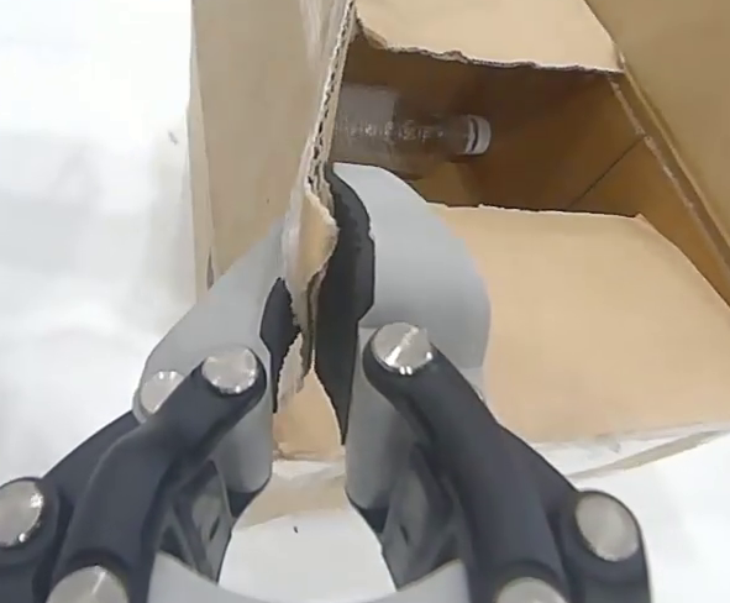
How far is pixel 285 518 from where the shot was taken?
0.341 metres

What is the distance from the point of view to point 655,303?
0.262 m

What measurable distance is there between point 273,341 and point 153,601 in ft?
0.138

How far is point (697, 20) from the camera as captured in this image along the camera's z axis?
293 millimetres

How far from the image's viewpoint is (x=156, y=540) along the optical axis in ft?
0.222

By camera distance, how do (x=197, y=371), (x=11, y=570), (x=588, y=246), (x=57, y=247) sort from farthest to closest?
(x=57, y=247) → (x=588, y=246) → (x=197, y=371) → (x=11, y=570)

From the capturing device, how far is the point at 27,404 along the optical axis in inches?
12.72

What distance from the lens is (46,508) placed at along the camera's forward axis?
0.070 meters

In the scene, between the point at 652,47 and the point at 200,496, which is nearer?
the point at 200,496

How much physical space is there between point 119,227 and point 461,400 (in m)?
0.350

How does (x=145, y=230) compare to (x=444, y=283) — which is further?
(x=145, y=230)

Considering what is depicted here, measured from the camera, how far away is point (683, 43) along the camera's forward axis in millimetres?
297

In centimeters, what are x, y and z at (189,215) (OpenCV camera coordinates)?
(-12.3, -5.7, 39.8)

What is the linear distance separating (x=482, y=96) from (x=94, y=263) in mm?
282

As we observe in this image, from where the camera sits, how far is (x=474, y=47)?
287 millimetres

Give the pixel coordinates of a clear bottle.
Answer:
[406, 132]

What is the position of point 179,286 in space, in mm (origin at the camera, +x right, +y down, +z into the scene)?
(-121, -9, 376)

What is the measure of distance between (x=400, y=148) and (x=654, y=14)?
18.2 cm
